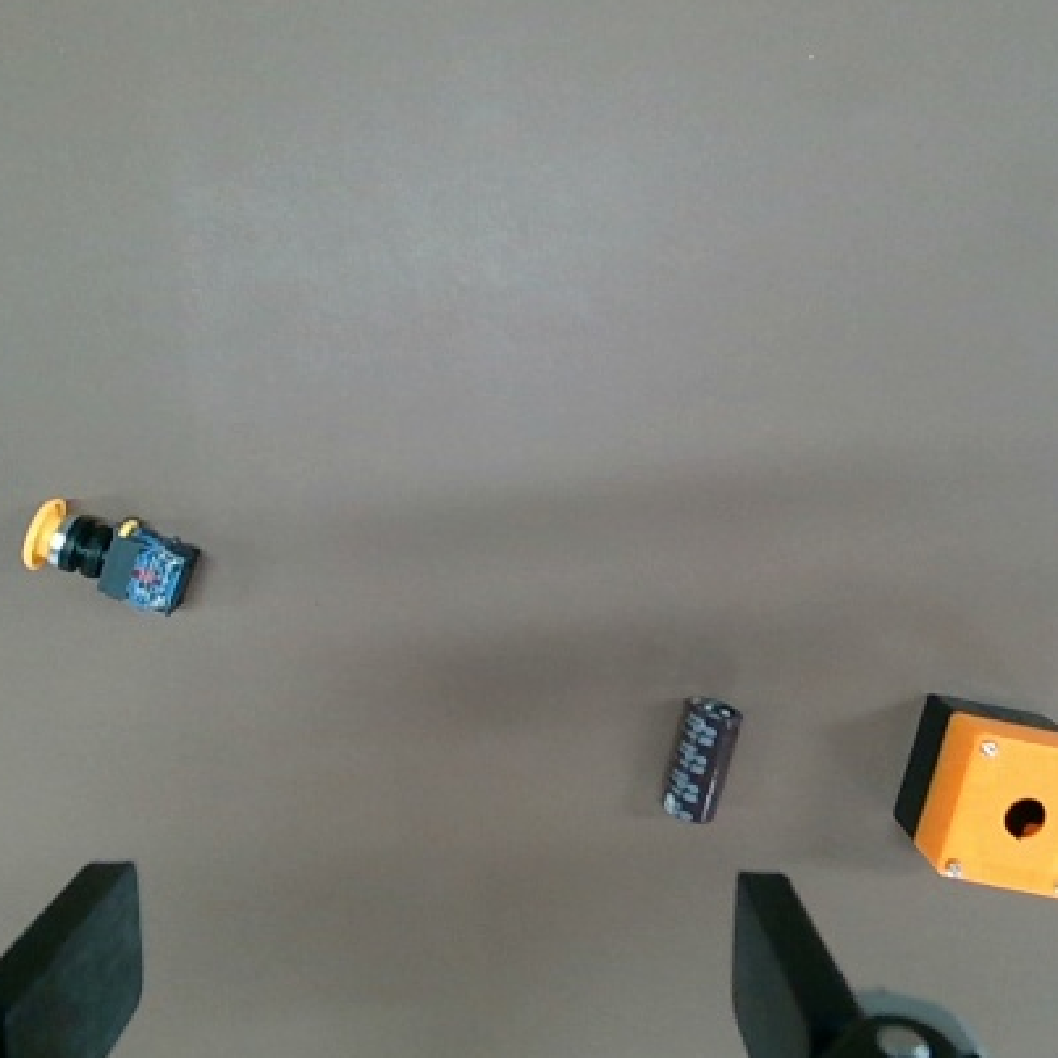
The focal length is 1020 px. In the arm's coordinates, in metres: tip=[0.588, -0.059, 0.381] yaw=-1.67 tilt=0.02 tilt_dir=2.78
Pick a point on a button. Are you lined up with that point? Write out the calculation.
Button: pixel (108, 555)
Spot straight below the gripper: (490, 540)
Error right in the image ≈ -0.192 m
Error up in the image ≈ -0.001 m
Image right, in the arm's axes = (cos(yaw), sin(yaw)) = (cos(-1.67), sin(-1.67)) = (-0.099, -0.995)
Image up, in the arm's axes = (-sin(yaw), cos(yaw)) = (0.995, -0.099)
Move = error right × image right + error up × image up = -0.192 × (-0.099, -0.995) + (-0.001) × (0.995, -0.099) = (0.018, 0.191) m
New position = tip + move = (0.588, -0.059) + (0.018, 0.191) = (0.606, 0.132) m
Length of the move = √(0.018² + 0.191²) = 0.192 m
Lined up (within 0.02 m)? 0.192 ≥ 0.02, so no
